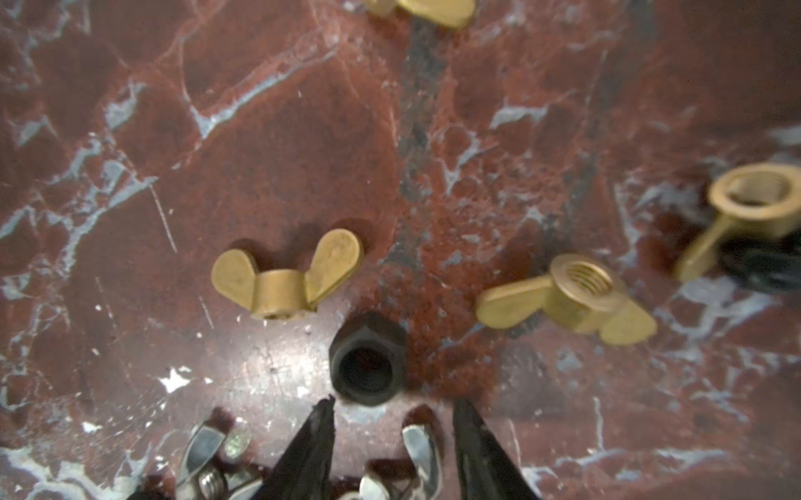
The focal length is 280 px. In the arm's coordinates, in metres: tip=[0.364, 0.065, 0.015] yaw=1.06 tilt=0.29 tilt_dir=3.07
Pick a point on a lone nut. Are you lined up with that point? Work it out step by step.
Lone nut: at (368, 359)
Where the gripper would land: (389, 397)
Offset right in the picture ≈ -0.007 m
Offset up in the picture ≈ 0.018 m
Picture right, in the arm's axes = (cos(yaw), sin(yaw)) = (cos(1.06), sin(1.06)) = (0.489, 0.872)
Picture up, in the arm's axes = (-sin(yaw), cos(yaw)) = (-0.872, 0.489)
Move = offset right × picture right + offset up × picture up = -0.007 × (0.489, 0.872) + 0.018 × (-0.872, 0.489) = (-0.019, 0.003) m
Goal = tip + move = (0.364, 0.065) + (-0.019, 0.003) = (0.345, 0.068) m
Length of the move = √((-0.019)² + 0.003²) = 0.019 m
Lined up (within 0.02 m)? 0.019 < 0.02, so yes
